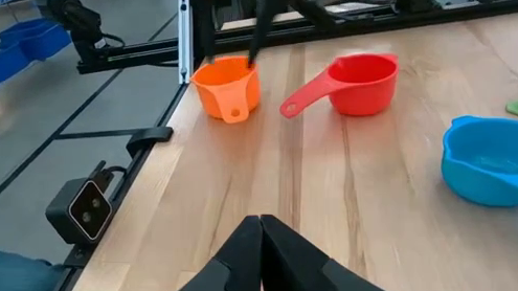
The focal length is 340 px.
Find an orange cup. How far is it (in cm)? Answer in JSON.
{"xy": [226, 105], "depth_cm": 40.5}
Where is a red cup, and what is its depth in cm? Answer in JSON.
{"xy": [356, 88], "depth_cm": 34.8}
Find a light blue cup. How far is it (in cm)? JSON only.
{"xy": [500, 151], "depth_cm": 27.0}
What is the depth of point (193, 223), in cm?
30.3
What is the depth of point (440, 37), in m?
0.482
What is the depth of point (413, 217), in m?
0.259
